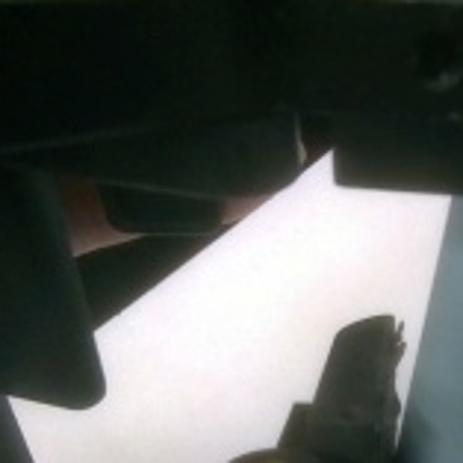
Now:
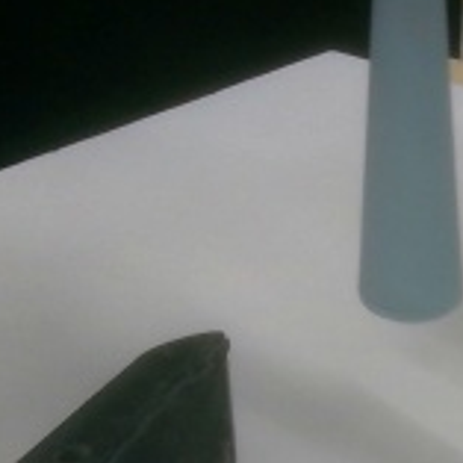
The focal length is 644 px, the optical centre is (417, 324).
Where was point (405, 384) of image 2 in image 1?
out of view
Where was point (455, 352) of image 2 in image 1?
out of view
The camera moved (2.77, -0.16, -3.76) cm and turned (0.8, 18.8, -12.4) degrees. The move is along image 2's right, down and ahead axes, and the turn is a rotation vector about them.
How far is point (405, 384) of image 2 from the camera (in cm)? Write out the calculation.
In image 1: out of view, so can't triangulate
Estimated depth ~ 24.3 cm
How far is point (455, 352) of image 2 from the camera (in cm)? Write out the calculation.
In image 1: out of view, so can't triangulate
Estimated depth ~ 25.5 cm
